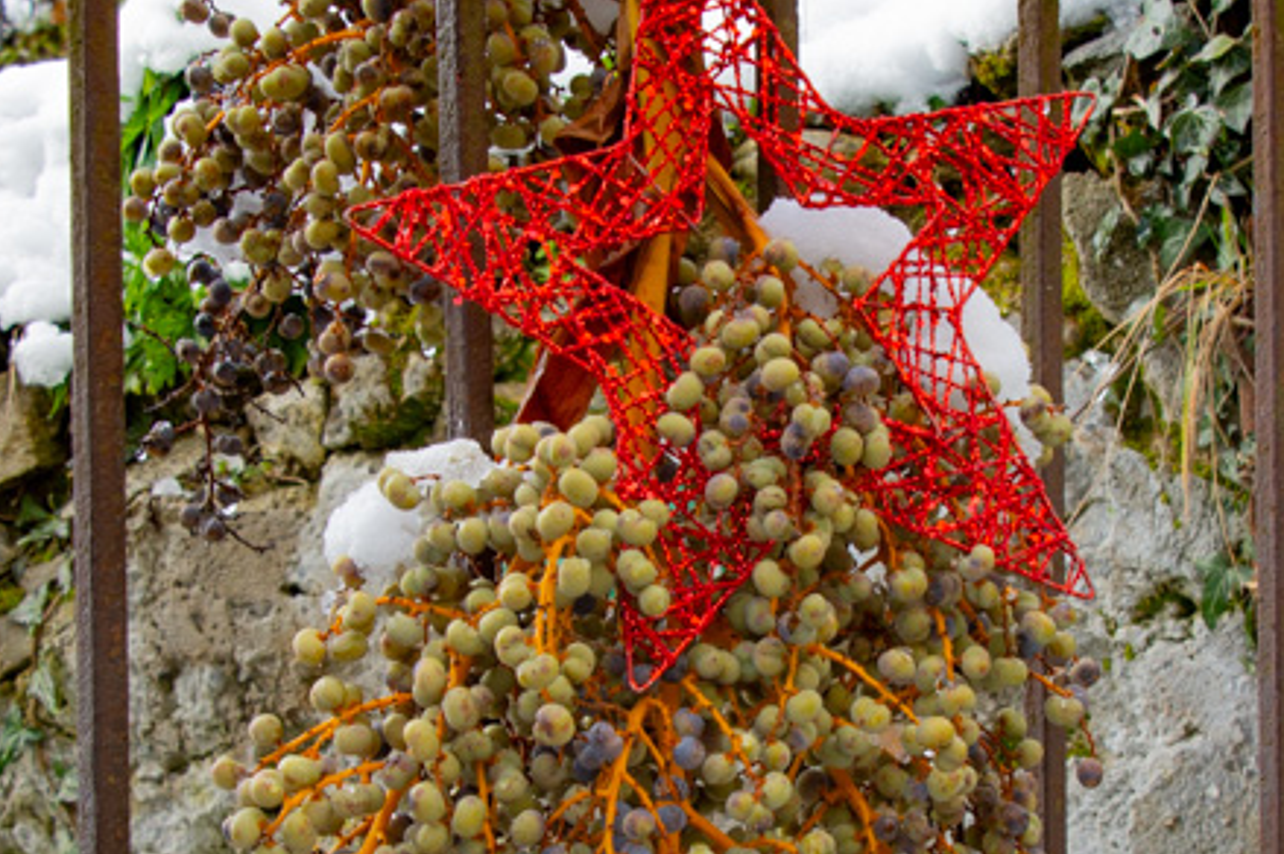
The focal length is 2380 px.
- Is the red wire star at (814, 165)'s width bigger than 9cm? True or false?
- True.
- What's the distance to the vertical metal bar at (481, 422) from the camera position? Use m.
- 0.792m.
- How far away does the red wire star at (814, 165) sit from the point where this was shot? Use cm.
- About 73.6cm from the camera.
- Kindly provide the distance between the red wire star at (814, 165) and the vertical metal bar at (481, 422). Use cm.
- approx 14.2cm
